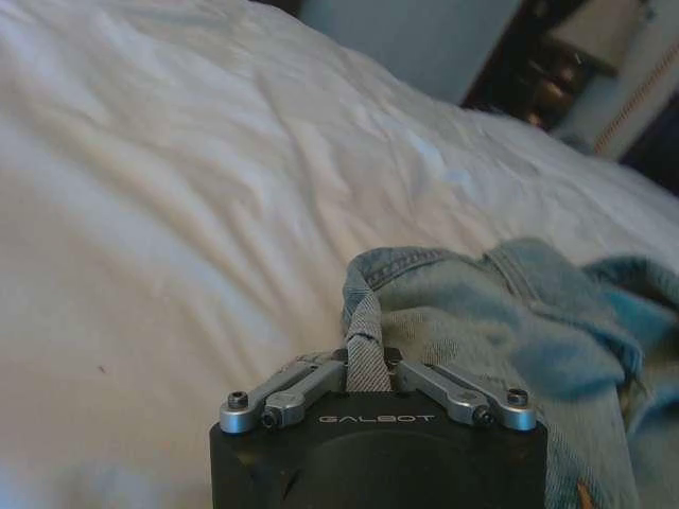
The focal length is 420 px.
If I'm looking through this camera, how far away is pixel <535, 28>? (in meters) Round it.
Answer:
3.16
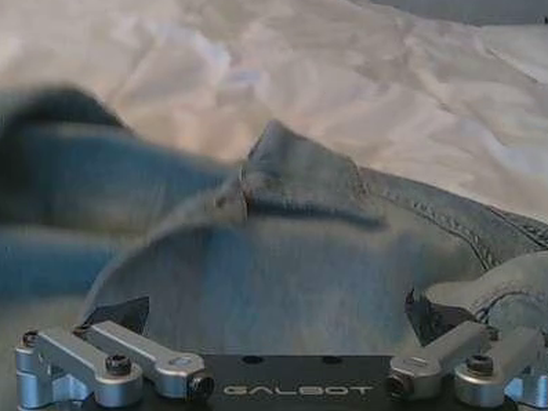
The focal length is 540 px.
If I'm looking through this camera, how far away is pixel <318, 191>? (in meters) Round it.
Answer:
0.33
